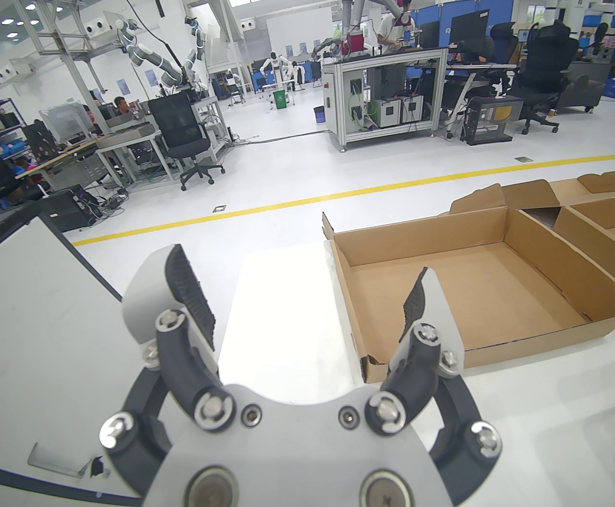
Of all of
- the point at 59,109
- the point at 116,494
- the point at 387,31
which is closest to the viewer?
the point at 116,494

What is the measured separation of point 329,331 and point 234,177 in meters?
2.892

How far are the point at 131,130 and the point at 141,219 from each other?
1.567 m

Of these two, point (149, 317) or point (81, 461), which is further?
point (81, 461)

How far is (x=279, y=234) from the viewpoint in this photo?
5.824 feet

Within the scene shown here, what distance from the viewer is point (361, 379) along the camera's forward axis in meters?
0.277

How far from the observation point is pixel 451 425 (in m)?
0.068

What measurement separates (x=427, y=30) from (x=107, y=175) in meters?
5.103

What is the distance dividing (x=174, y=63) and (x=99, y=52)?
1447mm

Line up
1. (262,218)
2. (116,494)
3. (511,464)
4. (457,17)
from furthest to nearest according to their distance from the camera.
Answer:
(457,17), (262,218), (116,494), (511,464)

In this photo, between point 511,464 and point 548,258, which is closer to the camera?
point 511,464

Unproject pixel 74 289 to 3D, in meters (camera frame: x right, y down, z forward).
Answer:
(-0.445, 0.065, 0.429)

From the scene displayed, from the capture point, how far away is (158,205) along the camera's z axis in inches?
103.09

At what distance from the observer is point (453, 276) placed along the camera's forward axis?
1.198 feet

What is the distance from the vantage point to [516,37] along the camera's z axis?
96.89 inches

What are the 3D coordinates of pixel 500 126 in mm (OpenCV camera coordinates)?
(2226, -1443, 2380)

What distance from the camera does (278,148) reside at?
347.5 centimetres

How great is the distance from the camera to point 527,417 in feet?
0.691

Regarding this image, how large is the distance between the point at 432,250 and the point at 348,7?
359.7cm

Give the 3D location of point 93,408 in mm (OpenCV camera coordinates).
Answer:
(-380, 280, 391)

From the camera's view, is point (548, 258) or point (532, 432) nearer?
point (532, 432)

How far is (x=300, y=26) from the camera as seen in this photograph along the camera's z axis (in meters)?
5.155

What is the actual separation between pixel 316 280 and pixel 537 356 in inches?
12.35
